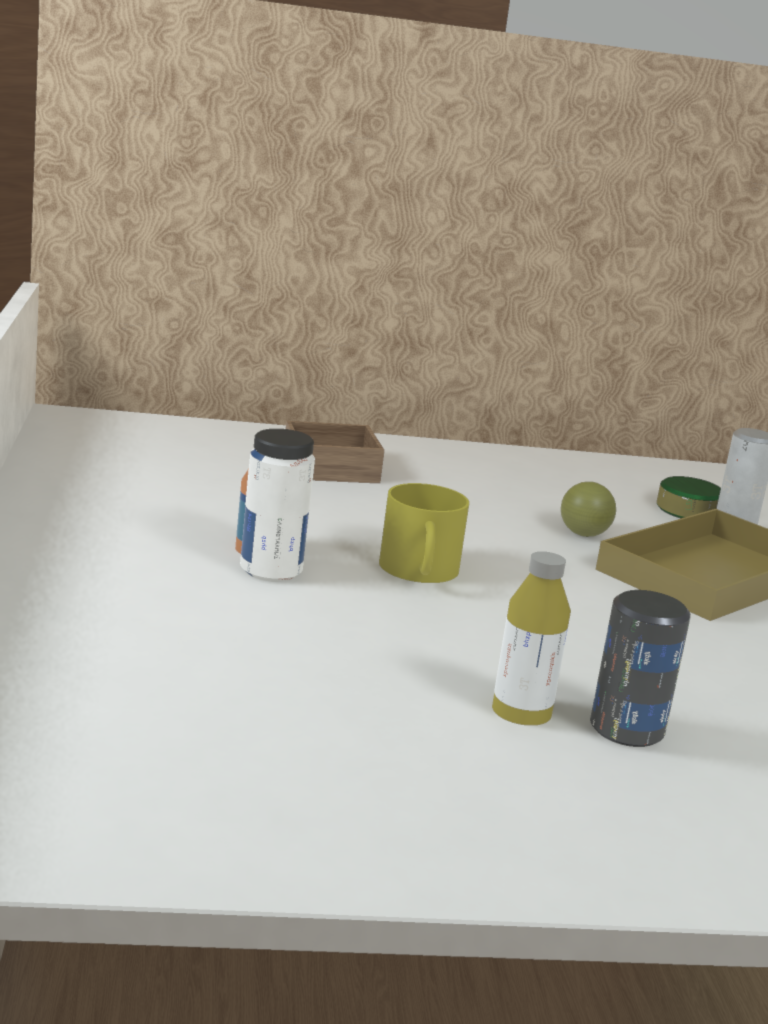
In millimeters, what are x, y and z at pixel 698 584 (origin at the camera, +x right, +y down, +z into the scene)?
(335, 77, 1461)

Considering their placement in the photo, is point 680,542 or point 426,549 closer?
point 426,549

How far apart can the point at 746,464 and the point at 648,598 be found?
1.841 ft

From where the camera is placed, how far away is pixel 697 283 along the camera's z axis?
6.577 feet

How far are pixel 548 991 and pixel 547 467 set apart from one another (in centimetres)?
82.4

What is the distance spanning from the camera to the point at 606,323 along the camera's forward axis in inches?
79.24

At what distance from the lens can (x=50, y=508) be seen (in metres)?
1.532

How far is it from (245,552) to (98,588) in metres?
0.157

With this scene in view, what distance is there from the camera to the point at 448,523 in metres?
1.444

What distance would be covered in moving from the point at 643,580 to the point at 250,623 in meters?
0.460

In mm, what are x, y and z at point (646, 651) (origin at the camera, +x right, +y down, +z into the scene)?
(219, 116, 1142)

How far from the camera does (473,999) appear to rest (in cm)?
206.8

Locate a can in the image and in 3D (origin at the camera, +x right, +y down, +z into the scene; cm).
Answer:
(745, 475), at (44.2, -4.5, 167.7)

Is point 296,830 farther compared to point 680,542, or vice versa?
point 680,542

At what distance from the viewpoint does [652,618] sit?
44.69 inches

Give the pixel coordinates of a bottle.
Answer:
[533, 644]

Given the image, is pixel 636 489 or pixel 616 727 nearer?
pixel 616 727

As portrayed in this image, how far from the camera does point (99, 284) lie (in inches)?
75.61

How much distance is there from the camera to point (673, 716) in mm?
1240
